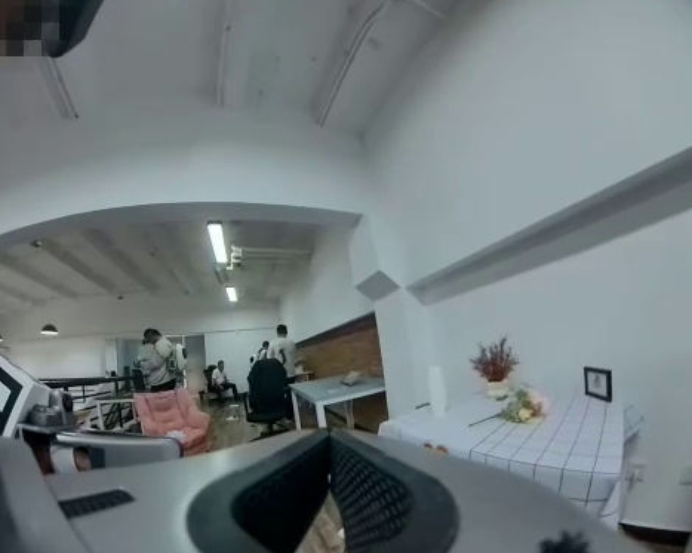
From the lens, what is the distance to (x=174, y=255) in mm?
3790

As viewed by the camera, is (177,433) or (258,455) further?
(177,433)

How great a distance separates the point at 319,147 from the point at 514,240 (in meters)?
1.724

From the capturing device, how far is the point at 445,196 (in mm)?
1279

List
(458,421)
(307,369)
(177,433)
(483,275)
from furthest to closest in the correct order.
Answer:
(307,369) → (177,433) → (483,275) → (458,421)

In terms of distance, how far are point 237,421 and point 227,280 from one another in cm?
292.0

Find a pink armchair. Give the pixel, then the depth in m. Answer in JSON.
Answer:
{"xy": [169, 414], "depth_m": 1.712}

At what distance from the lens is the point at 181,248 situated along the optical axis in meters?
3.648

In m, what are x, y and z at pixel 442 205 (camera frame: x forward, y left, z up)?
(1.304, -0.580, 0.442)

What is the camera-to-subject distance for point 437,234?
1334mm

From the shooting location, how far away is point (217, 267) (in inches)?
149.08

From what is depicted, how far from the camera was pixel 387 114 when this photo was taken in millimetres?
1792

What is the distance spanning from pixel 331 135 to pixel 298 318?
3527mm

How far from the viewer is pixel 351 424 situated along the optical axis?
2563 mm

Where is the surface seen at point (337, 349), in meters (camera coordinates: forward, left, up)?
(3.145, 0.126, -1.063)

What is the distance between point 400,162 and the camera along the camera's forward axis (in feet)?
5.413

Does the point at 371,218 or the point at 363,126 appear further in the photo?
the point at 363,126

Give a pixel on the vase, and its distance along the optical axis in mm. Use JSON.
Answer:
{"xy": [494, 389], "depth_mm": 838}

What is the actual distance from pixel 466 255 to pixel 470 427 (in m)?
0.860
